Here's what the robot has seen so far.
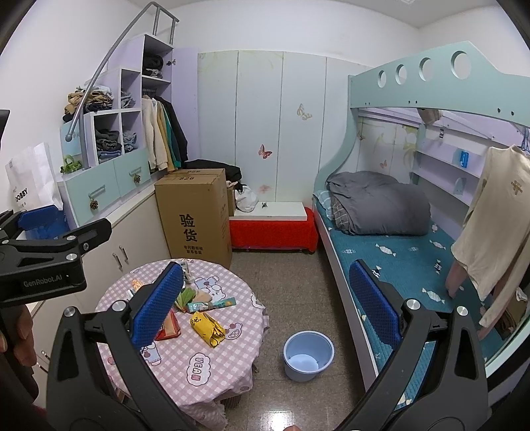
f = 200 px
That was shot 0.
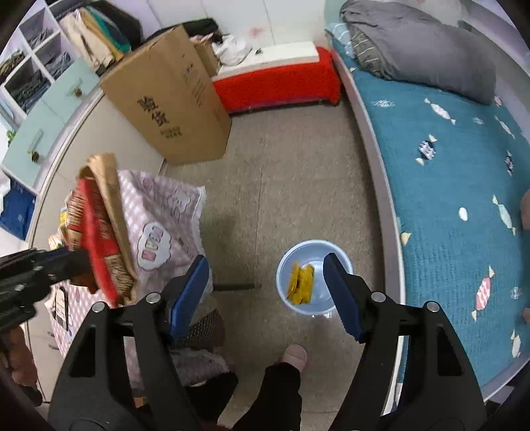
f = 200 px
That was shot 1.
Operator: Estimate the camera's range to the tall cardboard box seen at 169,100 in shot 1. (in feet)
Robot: 2.8
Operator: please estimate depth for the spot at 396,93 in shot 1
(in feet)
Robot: 2.1
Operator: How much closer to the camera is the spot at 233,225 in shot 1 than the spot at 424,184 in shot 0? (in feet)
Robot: 2.1
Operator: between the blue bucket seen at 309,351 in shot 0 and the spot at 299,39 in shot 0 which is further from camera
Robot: spot at 299,39 in shot 0
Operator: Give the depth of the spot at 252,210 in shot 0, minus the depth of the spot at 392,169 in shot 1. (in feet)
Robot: 4.3
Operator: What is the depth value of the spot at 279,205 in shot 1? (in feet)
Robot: 3.4
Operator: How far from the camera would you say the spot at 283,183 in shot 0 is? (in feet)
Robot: 6.5
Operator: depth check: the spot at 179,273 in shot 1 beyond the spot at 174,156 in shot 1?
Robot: no
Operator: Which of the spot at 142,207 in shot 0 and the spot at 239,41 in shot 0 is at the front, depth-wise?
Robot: spot at 142,207 in shot 0
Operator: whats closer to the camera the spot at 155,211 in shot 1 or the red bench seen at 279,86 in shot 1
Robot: spot at 155,211 in shot 1
